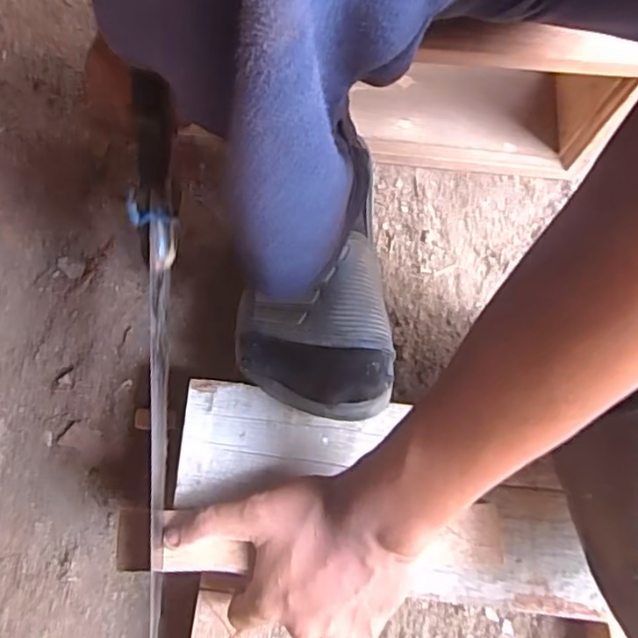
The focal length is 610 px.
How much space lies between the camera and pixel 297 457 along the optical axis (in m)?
0.390

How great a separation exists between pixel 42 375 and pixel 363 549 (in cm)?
29.9

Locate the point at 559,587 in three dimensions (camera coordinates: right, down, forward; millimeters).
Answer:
(134, 154, 391)

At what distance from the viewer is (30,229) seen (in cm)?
52.9

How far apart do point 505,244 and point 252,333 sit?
279 mm

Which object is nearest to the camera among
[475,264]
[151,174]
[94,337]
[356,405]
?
[151,174]

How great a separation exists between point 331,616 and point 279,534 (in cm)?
5.0

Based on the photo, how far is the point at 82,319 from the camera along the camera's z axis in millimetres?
497

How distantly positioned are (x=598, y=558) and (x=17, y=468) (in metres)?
0.391

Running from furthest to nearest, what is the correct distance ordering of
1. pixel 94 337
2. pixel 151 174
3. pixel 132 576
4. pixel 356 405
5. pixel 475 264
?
pixel 475 264 > pixel 94 337 > pixel 132 576 > pixel 356 405 > pixel 151 174

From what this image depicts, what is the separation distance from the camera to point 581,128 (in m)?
0.542

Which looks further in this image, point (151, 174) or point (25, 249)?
point (25, 249)

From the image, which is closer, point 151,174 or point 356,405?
point 151,174

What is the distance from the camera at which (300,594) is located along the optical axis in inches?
13.34

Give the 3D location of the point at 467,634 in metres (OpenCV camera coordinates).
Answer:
(0.097, 0.217, 0.457)

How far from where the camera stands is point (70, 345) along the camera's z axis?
487mm

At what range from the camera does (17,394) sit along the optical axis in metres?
0.468

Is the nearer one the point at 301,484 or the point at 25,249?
the point at 301,484

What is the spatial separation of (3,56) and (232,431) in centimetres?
51.2

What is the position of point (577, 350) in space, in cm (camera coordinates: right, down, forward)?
(8.4, 1.0, 22.3)

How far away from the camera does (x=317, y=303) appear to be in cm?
40.6

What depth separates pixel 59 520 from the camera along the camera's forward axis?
448 millimetres

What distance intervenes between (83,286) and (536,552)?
0.388 meters
